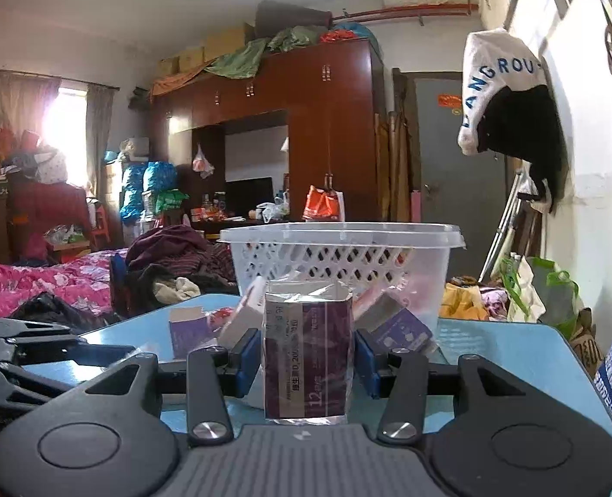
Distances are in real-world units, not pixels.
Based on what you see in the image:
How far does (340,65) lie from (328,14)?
834 mm

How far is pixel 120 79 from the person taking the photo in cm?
321.3

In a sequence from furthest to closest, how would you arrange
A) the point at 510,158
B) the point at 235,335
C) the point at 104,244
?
the point at 104,244 → the point at 510,158 → the point at 235,335

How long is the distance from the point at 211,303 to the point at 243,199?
2.845 m

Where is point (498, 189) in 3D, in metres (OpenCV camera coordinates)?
(1.618, -0.510, 2.342)

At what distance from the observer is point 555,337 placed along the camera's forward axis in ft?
0.987

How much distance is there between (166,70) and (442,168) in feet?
10.799

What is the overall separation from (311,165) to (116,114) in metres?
2.678

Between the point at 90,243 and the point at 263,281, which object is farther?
the point at 90,243

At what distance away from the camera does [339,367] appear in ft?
0.389

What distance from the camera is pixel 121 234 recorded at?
3229mm

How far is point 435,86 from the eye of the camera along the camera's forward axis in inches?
94.96

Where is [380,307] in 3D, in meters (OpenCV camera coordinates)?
(0.052, 0.041, 0.222)

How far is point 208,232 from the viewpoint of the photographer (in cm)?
311.9

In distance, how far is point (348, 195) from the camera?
2.556 m

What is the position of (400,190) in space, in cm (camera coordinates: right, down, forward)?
(81.5, -50.8, 269.0)

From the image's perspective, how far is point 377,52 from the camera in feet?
8.368

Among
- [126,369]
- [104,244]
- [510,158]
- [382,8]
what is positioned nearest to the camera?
[126,369]

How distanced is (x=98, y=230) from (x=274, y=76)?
2468 mm

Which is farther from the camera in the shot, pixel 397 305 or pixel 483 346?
pixel 483 346

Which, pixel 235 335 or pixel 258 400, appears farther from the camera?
pixel 235 335

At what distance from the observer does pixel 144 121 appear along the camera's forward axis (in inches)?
139.34

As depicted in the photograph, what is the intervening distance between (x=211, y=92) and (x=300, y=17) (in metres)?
1.200
